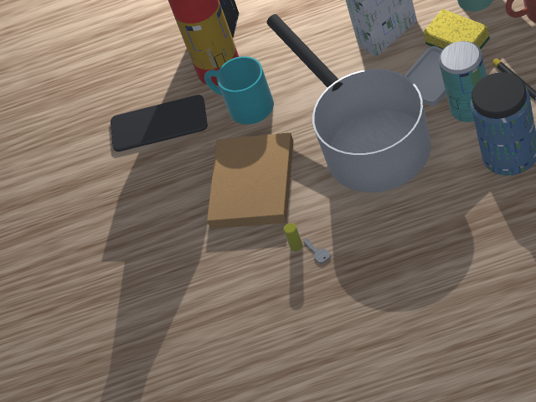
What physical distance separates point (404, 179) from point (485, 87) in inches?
8.04

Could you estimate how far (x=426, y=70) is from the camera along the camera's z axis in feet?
9.492

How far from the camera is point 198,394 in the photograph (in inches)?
102.99

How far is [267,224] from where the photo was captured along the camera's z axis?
109.33 inches

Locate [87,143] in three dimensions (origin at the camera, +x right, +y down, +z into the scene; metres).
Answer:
(-0.296, -0.094, 2.969)

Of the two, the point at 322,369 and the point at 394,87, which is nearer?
the point at 322,369

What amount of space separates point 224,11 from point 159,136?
0.792 ft

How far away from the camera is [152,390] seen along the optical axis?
2638mm

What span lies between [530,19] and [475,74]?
236 mm

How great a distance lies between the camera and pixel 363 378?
256.7 cm

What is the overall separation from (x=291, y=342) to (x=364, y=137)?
38.4 centimetres

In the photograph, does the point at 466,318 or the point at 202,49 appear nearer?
the point at 466,318

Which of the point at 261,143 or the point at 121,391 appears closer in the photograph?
the point at 121,391

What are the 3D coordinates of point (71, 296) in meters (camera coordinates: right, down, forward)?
(-0.301, 0.146, 2.781)

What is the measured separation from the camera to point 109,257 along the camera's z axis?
2.811 metres

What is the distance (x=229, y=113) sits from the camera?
292.2cm

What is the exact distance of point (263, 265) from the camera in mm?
2733

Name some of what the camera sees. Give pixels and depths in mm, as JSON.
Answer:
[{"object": "mug", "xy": [243, 90], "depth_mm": 2851}, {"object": "box", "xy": [250, 181], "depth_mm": 2810}]
